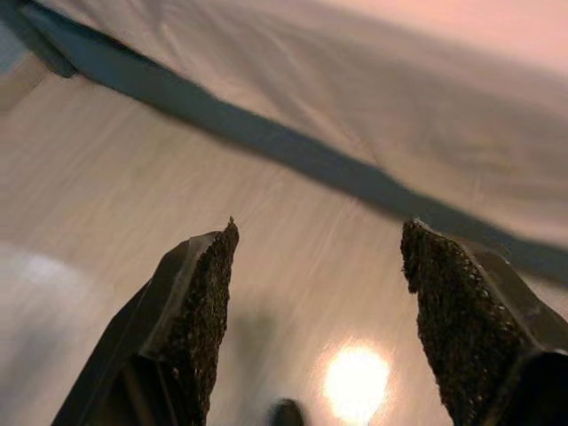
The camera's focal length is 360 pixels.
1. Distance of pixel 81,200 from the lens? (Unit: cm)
The distance from the camera to pixel 81,200 is 83.7cm.
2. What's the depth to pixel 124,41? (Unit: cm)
Pixel 124,41 has a depth from the camera of 64.0cm.
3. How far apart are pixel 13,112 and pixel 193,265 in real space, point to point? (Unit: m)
The segment joining pixel 13,112 and pixel 193,265 has a length of 1.143m.
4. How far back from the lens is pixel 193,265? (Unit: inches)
Pixel 193,265 sits 3.0in from the camera.
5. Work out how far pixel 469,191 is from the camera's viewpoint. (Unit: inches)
The camera is separated from pixel 469,191 by 19.2in.
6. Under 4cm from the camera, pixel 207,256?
no
